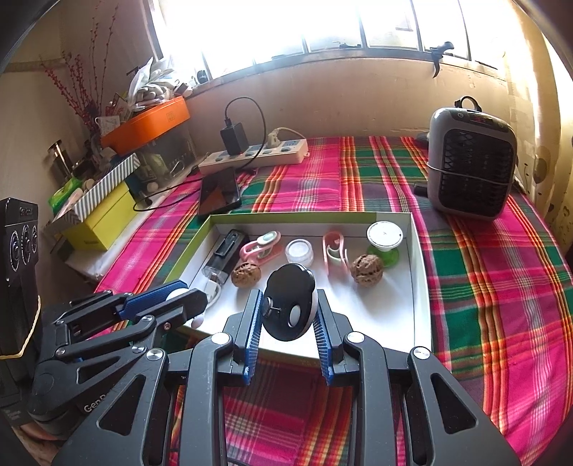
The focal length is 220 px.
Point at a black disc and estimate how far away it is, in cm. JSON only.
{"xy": [290, 308], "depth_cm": 10.1}
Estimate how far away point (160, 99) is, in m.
0.394
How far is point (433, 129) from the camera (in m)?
0.178
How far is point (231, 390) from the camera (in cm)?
14.8
